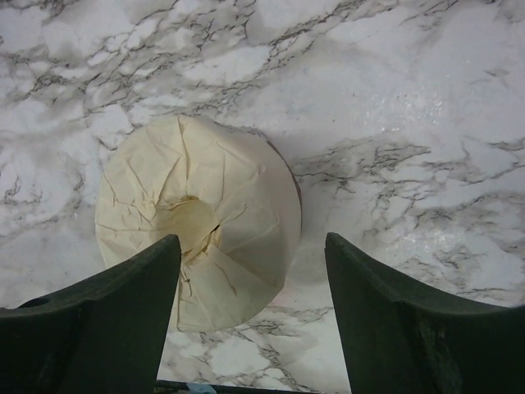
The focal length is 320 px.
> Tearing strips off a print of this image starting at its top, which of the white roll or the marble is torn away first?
the marble
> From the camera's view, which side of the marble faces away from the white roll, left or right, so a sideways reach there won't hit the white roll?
right
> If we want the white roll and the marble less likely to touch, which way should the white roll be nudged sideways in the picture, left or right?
left
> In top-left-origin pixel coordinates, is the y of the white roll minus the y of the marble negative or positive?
positive
